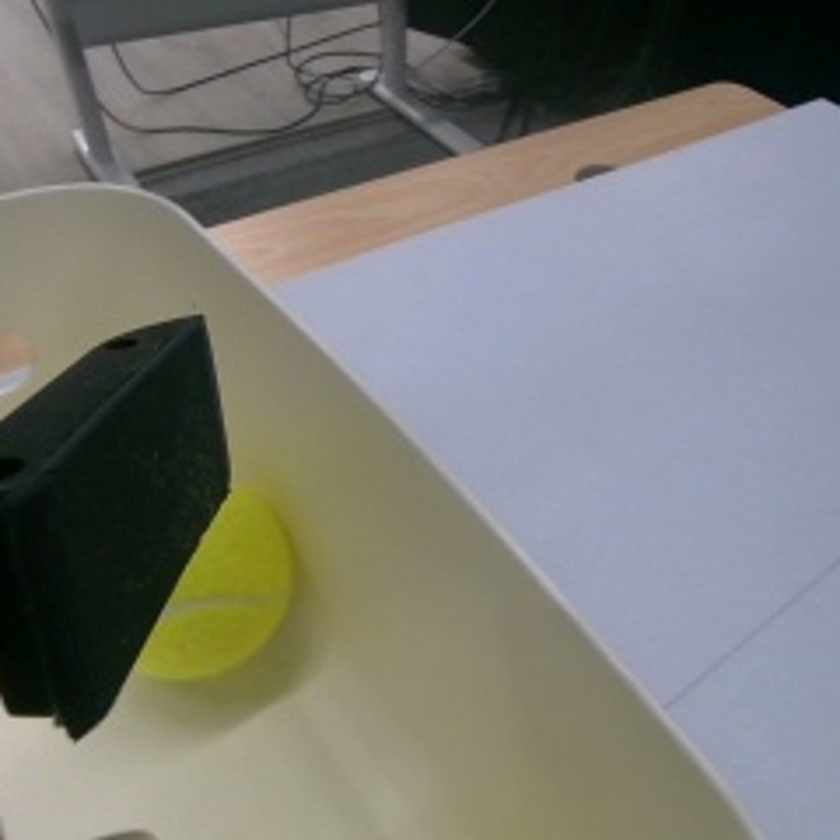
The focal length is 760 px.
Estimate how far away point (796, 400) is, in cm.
40.1
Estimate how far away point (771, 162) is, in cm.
59.0
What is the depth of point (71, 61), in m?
1.506
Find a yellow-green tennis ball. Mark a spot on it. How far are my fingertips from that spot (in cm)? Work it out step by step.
Where the fingertips would meet: pixel (536, 387), depth: about 10.8 cm
Yellow-green tennis ball: pixel (232, 589), depth: about 23.3 cm
Forward = object depth - fingertip depth = 23.3 - 10.8 = 12.5 cm
Right of the fingertips: about -8.8 cm
Down from the fingertips: about 5.7 cm
Distance = sqrt(forward^2 + right^2 + down^2) = sqrt(12.5^2 + (-8.8)^2 + 5.7^2) = 16.3 cm
